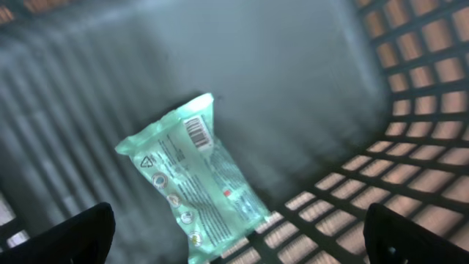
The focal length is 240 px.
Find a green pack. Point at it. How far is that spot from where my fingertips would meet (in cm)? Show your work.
Where the fingertips would meet: at (233, 216), depth ≈ 9.5 cm
Green pack: at (179, 156), depth ≈ 19.3 cm
Forward = object depth - fingertip depth = 19.3 - 9.5 = 9.8 cm
Right of the fingertips ≈ -4.4 cm
Down from the fingertips ≈ -1.4 cm
Distance = √(forward² + right² + down²) = √(9.8² + (-4.4)² + (-1.4)²) = 10.8 cm
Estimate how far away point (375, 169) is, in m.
0.21
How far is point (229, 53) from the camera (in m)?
0.23
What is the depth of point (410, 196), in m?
0.17
